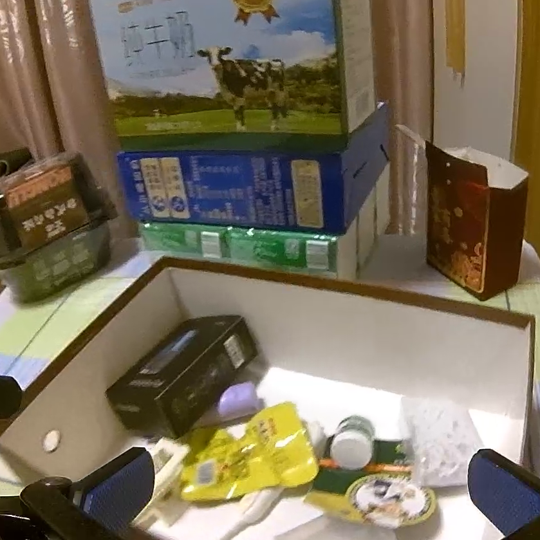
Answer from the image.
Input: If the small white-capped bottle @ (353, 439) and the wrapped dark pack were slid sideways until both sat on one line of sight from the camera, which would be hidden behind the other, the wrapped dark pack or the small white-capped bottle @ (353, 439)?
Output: The wrapped dark pack
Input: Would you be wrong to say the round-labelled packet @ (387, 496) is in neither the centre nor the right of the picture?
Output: Yes
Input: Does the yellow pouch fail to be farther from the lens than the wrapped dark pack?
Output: Yes
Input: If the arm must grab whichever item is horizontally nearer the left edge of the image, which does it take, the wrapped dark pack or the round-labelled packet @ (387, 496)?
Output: The wrapped dark pack
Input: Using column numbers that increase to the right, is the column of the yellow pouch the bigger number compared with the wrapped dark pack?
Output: Yes
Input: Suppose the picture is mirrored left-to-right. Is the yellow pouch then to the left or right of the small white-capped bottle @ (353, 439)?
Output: Right
